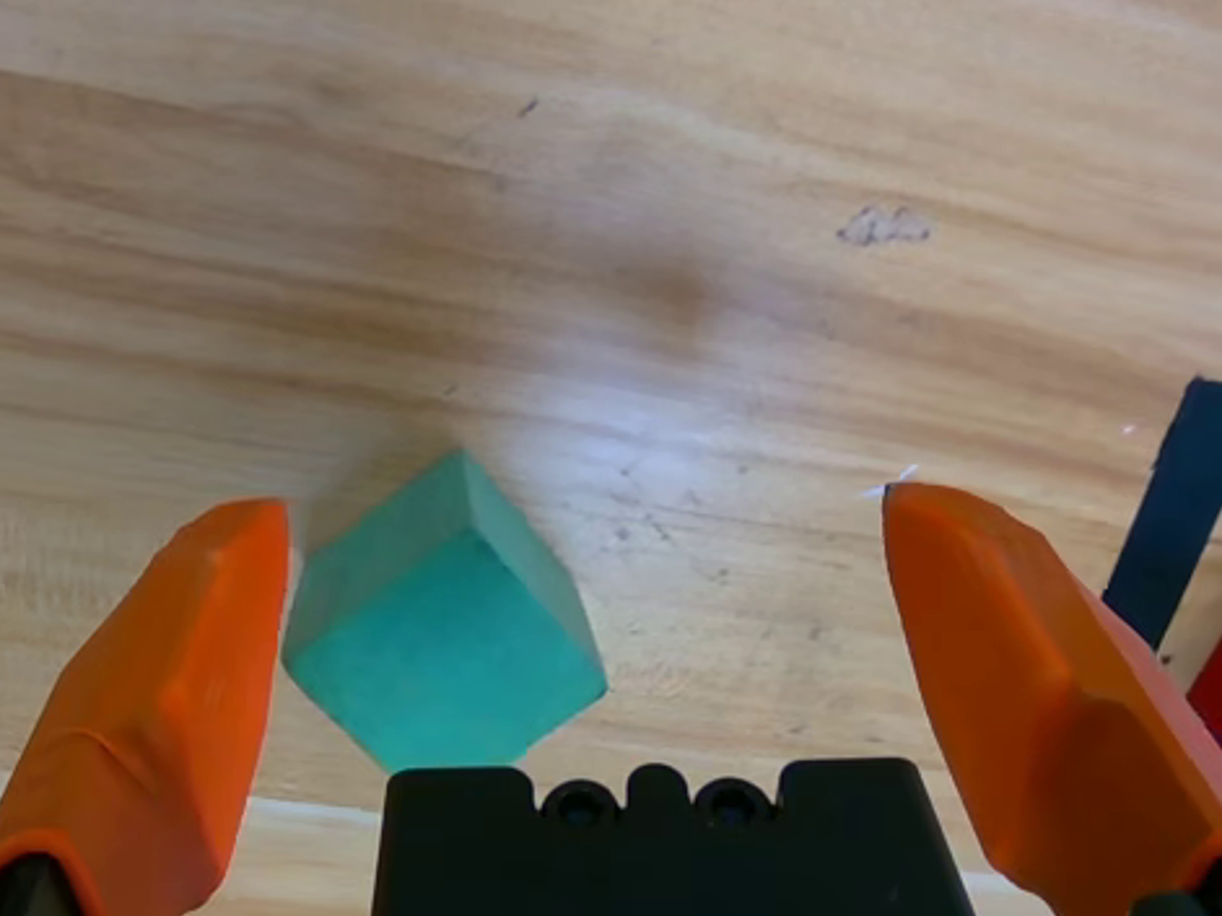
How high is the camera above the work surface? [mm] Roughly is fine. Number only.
190

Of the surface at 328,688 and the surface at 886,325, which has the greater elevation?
surface at 328,688

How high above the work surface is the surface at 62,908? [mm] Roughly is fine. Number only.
119

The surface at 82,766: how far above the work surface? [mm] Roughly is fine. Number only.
107

